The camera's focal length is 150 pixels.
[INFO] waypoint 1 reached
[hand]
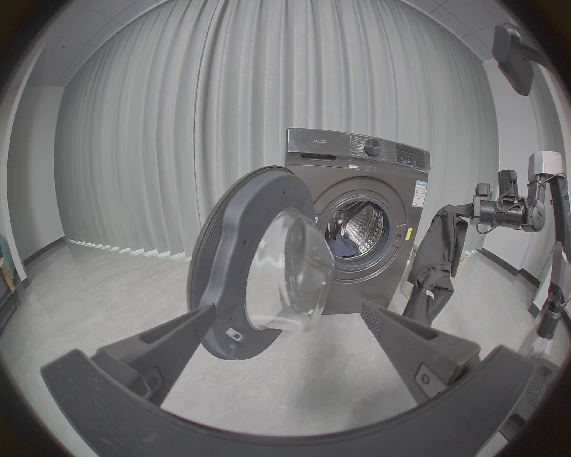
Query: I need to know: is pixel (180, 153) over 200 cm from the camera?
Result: nope
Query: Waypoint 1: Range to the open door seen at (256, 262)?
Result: 22.8 cm
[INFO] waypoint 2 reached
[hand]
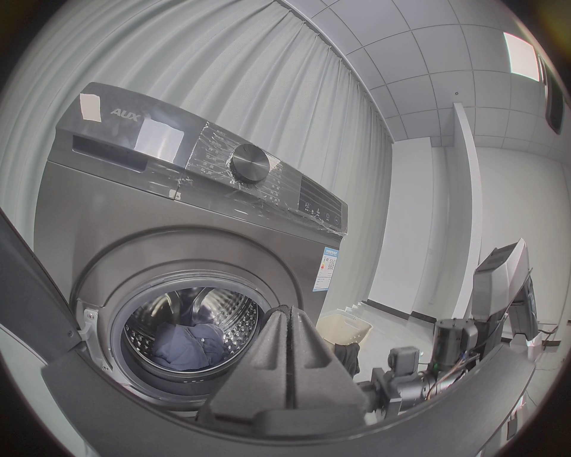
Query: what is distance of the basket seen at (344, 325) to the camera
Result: 80.6 cm
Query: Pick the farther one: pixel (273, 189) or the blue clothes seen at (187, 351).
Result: the blue clothes seen at (187, 351)
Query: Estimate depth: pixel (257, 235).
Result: 24.0 cm
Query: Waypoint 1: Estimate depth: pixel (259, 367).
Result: 46.8 cm
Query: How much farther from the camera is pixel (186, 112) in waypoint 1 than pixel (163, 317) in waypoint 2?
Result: 40.5 cm
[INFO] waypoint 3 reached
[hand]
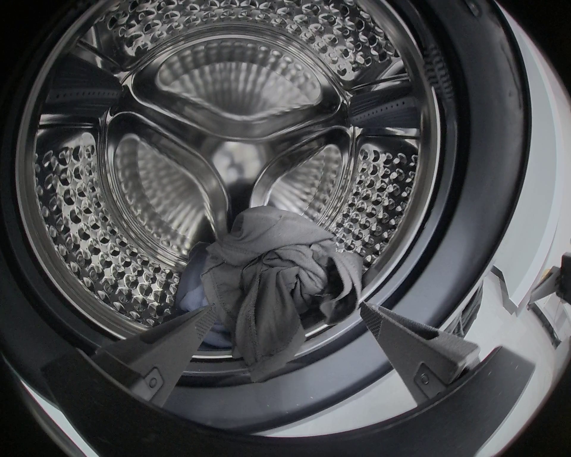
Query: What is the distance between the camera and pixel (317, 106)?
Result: 23.7 cm
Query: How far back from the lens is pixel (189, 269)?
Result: 19.5 cm
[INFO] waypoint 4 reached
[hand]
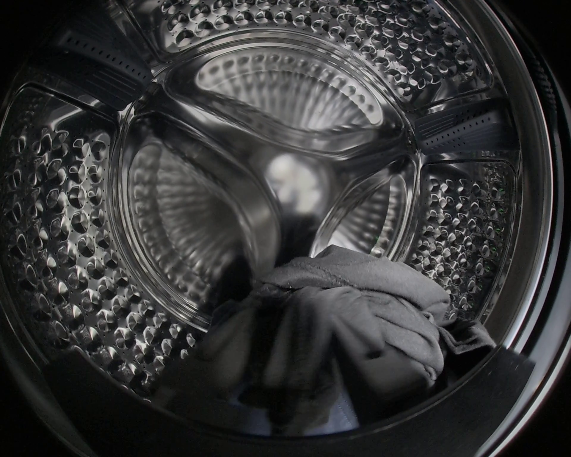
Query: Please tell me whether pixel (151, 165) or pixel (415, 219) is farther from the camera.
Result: pixel (415, 219)
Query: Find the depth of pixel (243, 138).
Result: 15.2 cm
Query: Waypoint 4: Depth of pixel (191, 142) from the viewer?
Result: 14.6 cm
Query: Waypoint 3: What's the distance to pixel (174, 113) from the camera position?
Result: 16.5 cm
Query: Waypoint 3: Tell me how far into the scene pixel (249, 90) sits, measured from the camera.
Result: 19.2 cm
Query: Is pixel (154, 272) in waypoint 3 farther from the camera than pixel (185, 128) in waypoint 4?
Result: yep
